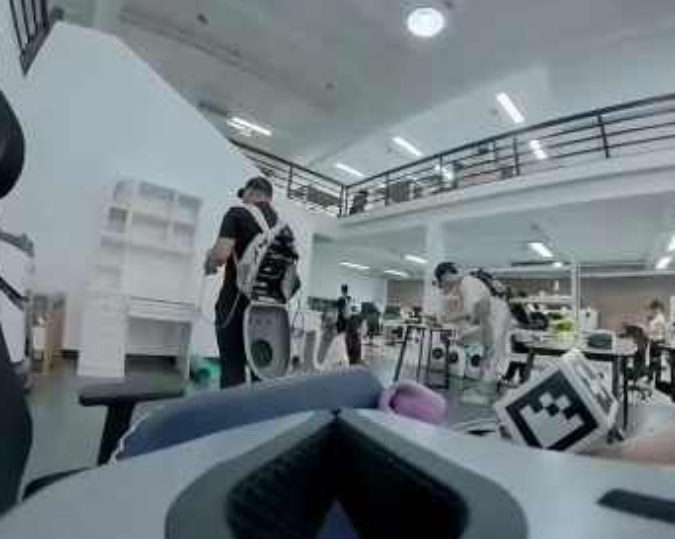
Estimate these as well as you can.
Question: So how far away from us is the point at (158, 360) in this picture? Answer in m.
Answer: About 2.62 m.

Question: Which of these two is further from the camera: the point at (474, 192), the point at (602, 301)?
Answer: The point at (602, 301) is farther.

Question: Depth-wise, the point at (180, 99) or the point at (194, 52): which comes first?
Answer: The point at (180, 99), by the look of it.

